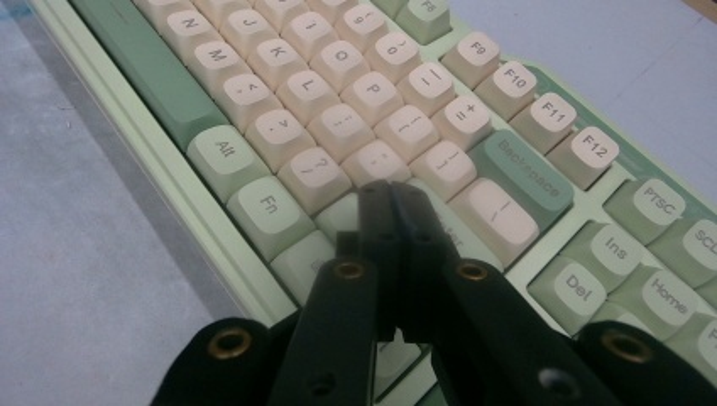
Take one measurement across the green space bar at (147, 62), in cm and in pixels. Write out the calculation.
True size ≈ 1.7 cm
Endpoints: (126, 78), (167, 48)
Size in pixels = √((167 − 126)² + (78 − 48)²) = 51 px
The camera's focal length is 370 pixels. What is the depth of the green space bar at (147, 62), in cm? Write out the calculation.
Depth = focal length × true size ÷ size in pixels = 370 × 1.7 ÷ 51 = 12.3 cm
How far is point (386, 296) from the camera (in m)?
0.078
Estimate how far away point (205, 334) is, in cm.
6.0
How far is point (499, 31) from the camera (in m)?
0.219
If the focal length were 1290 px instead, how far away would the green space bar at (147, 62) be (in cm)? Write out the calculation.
Depth = focal length × true size ÷ size in pixels = 1290 × 1.7 ÷ 51 = 43.0 cm
